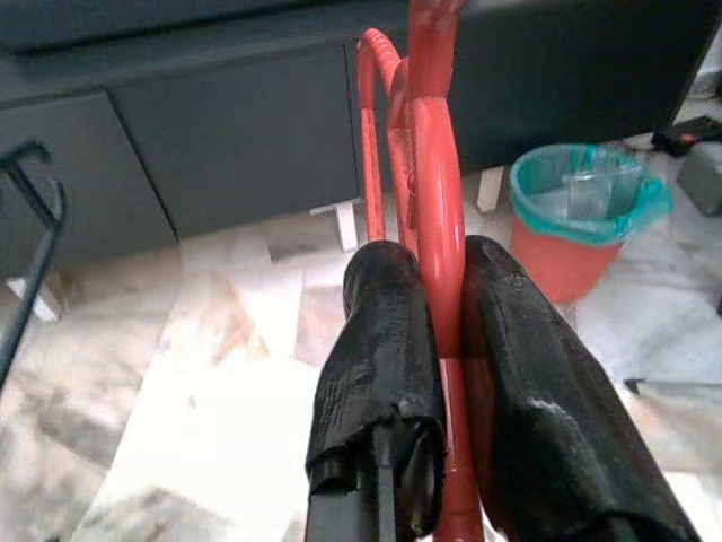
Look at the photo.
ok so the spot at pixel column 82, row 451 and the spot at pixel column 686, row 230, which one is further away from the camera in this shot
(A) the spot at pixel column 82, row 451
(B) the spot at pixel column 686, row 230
(B) the spot at pixel column 686, row 230
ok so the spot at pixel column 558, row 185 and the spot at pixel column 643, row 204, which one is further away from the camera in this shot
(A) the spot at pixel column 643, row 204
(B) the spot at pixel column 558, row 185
(B) the spot at pixel column 558, row 185
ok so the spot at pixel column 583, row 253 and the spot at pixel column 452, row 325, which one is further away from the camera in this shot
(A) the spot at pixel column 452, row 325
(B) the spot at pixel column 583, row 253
(B) the spot at pixel column 583, row 253
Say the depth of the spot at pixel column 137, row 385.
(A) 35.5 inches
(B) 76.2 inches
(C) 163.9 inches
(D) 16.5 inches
(A) 35.5 inches
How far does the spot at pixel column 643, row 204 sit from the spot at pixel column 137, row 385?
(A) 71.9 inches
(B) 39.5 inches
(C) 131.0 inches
(B) 39.5 inches
